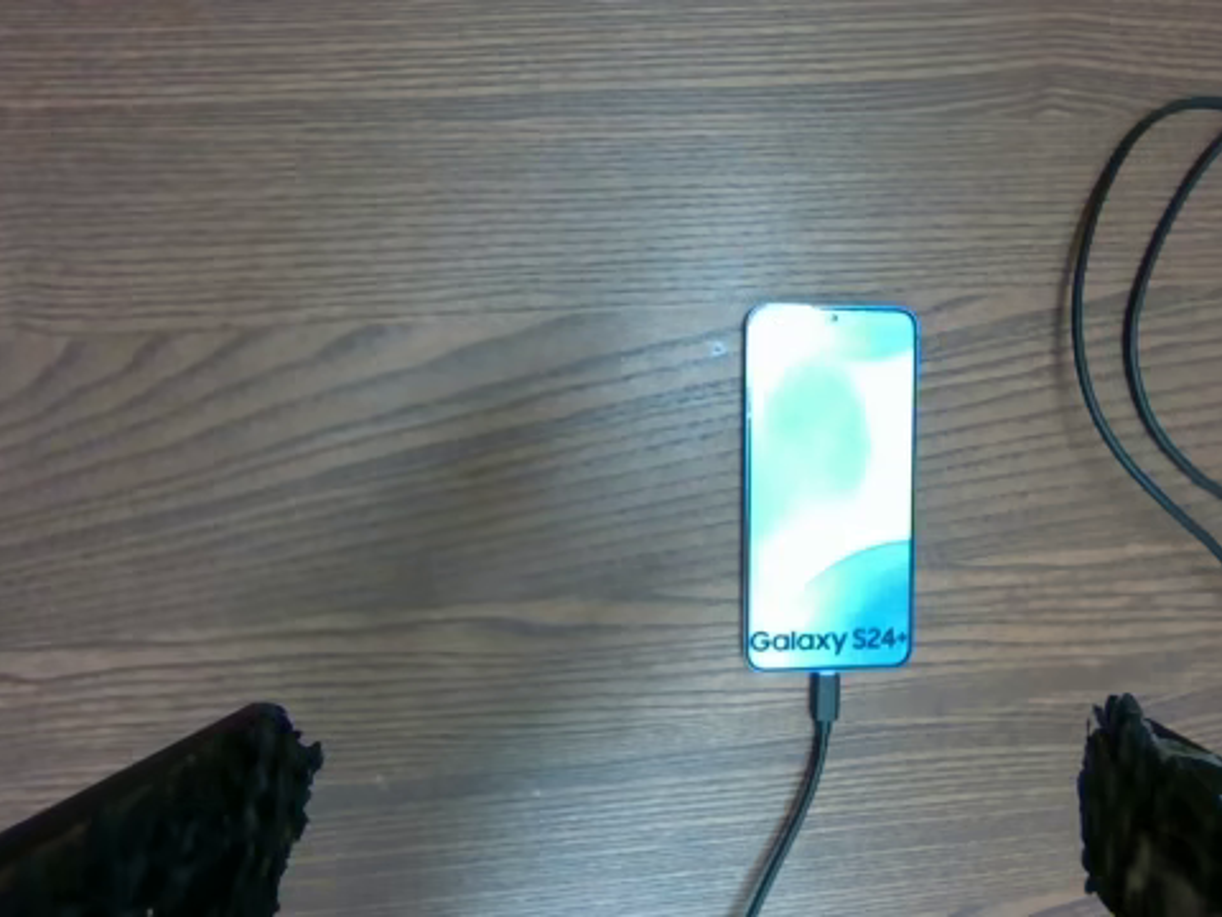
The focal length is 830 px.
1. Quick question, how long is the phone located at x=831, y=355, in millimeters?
157 millimetres.
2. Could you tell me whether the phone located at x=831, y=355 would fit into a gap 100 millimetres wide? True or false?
true
